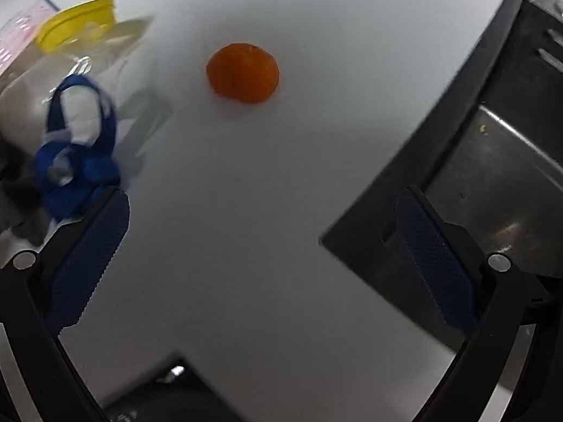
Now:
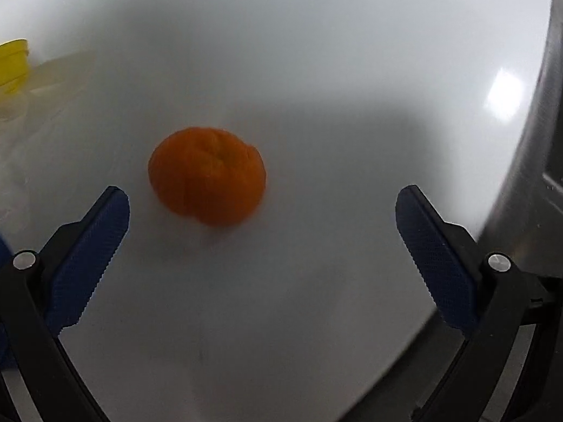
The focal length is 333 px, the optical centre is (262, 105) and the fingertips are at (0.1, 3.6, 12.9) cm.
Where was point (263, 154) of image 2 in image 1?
[278, 67]
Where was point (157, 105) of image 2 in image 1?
[202, 48]
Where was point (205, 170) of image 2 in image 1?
[245, 61]
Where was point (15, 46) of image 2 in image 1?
[105, 1]
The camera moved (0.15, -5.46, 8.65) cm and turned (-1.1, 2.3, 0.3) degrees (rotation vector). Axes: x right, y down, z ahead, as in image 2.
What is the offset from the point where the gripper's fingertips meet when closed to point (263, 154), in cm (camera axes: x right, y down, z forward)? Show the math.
Match in image 1: (278, 67)
Lens distortion: small
Corrected for the turn = (278, 67) rotated by (1.1, -2.3, -0.3) degrees = (264, 61)
Disparity in y = 61 - 154 = -93 px
Pixels from centre = 61 - 105 = -44 px
Depth = (focal length * move down - pixels from centre * move ahead) / disparity = (333 * (-5.46) - (-44) * 8.65) / (-93) = (-1818.18 - (-380.6)) / (-93) = -1437.58 / (-93) = 15.5 cm
Right of the camera = (x - centre x) * depth / focal length = (263 - 262) * 15.5 / 333 = 0.0 cm
Down from the camera = (y - centre y) * depth / focal length = (154 - 105) * 15.5 / 333 = 2.3 cm
From the fingertips = (right, down, depth) - fingertips = (0.0, 2.3, 15.5) - (0.1, 3.6, 12.9) = (-0.1, -1.3, 2.6) cm
Between the fingers? no
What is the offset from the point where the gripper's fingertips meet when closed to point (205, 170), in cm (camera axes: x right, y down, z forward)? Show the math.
Match in image 1: (245, 61)
Lens distortion: small
Corrected for the turn = (245, 61) rotated by (1.1, -2.3, -0.3) degrees = (231, 54)
Disparity in y = 54 - 170 = -116 px
Pixels from centre = 54 - 105 = -51 px
Depth = (focal length * move down - pixels from centre * move ahead) / disparity = (333 * (-5.46) - (-51) * 8.65) / (-116) = (-1818.18 - (-441.15)) / (-116) = -1377.03 / (-116) = 11.9 cm
Right of the camera = (x - centre x) * depth / focal length = (205 - 262) * 11.9 / 333 = -2.0 cm
Down from the camera = (y - centre y) * depth / focal length = (170 - 105) * 11.9 / 333 = 2.3 cm
From the fingertips = (right, down, depth) - fingertips = (-2.0, 2.3, 11.9) - (0.1, 3.6, 12.9) = (-2.1, -1.3, -1.0) cm
Between the fingers? maybe
